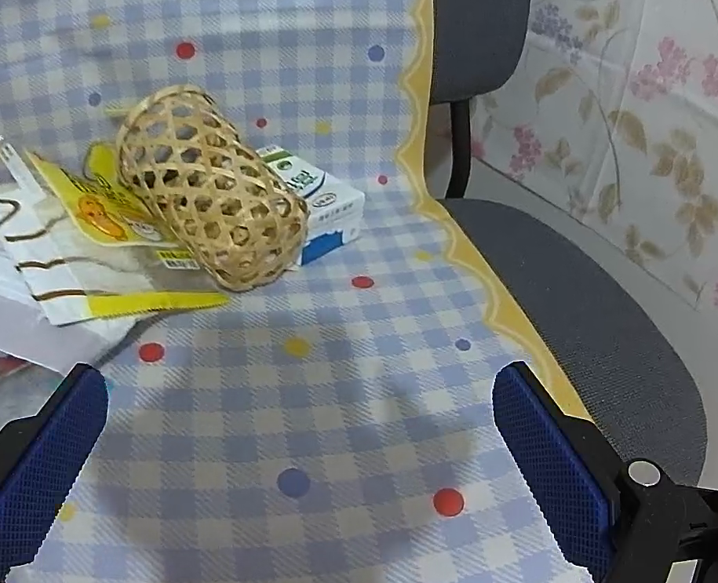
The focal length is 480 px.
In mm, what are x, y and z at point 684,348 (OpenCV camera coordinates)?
(363, 74, 447)

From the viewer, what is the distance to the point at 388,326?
0.302 metres

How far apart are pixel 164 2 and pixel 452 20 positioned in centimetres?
24.4

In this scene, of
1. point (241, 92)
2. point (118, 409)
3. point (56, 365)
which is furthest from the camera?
point (241, 92)

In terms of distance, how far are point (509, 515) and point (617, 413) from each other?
9.8cm

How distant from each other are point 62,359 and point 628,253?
1.728 ft

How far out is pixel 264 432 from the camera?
0.758ft

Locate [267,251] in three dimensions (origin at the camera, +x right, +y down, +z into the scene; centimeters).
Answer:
(-5.3, -2.3, 27.9)

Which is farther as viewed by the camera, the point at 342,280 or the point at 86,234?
the point at 342,280

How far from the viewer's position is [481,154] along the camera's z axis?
612mm

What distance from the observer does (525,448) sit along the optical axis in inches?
3.86

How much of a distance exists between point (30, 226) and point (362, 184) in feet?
0.966

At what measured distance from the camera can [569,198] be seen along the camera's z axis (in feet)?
1.720

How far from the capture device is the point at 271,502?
20.2 centimetres

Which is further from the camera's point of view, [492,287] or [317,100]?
[317,100]

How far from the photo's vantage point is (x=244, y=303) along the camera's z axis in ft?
0.989

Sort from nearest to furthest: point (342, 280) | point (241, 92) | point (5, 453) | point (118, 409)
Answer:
point (5, 453)
point (118, 409)
point (342, 280)
point (241, 92)

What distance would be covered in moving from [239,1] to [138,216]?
0.190 meters

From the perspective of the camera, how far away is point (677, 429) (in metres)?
0.247

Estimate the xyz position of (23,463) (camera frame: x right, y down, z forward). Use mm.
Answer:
(-57, 33, 66)

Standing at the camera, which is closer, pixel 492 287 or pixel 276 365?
pixel 276 365

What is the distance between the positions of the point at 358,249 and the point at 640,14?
36.6 cm

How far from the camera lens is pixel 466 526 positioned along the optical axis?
0.204 metres
